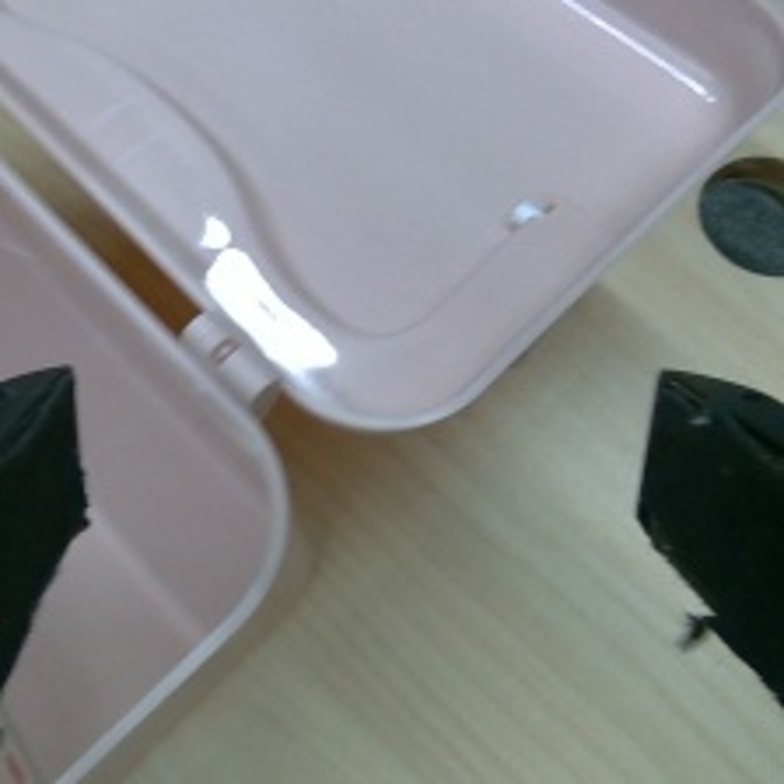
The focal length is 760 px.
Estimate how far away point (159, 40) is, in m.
0.206
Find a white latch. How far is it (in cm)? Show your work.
Location: (239, 365)
Opposite edges: (193, 321), (272, 400)
Apparent size = √((272 - 193)² + (400 - 321)²) = 112 px
Actual size ≈ 2.1 cm
Depth = focal length · actual size / apparent size = 760 · 2.1 / 112 = 14.2 cm
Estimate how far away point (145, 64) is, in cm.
20.3
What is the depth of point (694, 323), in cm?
26.8
